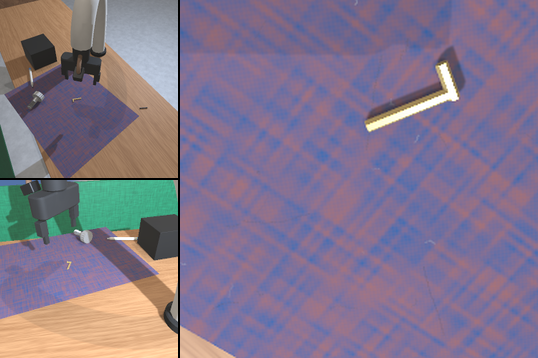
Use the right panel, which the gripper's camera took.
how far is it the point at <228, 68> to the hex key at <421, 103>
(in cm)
7.6

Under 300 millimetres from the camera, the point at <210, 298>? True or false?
True

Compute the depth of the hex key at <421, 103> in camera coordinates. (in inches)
8.7

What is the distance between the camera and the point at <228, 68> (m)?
0.217

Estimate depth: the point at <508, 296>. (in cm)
26.5

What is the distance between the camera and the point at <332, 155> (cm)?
23.3

